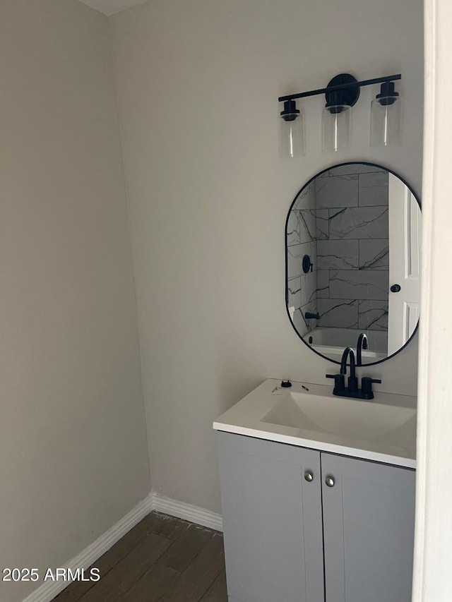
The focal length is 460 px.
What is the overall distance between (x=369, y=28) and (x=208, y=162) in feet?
2.75

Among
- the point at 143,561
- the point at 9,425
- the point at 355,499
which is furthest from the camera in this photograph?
the point at 143,561

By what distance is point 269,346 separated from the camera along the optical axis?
2131 mm

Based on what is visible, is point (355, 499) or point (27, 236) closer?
point (355, 499)

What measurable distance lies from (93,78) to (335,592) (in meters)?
2.42

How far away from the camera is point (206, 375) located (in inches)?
92.4

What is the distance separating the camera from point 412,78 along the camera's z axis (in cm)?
166

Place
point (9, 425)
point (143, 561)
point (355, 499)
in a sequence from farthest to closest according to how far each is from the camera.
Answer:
point (143, 561)
point (9, 425)
point (355, 499)

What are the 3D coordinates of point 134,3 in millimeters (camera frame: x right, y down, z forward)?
(-435, -1415, 2193)

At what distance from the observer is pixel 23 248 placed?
1.91 m

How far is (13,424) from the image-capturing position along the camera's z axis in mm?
1893

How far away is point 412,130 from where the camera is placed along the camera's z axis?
169 cm

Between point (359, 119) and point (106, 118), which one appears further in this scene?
point (106, 118)

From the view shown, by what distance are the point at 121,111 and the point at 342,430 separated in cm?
188

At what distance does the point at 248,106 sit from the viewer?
201 centimetres

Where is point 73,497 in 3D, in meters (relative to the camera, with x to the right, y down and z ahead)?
(-0.72, 0.93, 2.18)

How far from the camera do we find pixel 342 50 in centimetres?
178

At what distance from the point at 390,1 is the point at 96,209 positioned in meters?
1.51

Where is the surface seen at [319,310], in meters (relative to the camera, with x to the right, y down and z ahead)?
(0.40, 0.04, 1.98)

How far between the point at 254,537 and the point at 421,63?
186 centimetres

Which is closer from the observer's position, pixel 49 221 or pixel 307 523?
pixel 307 523

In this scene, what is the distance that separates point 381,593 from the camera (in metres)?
1.53

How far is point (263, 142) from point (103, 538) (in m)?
2.07
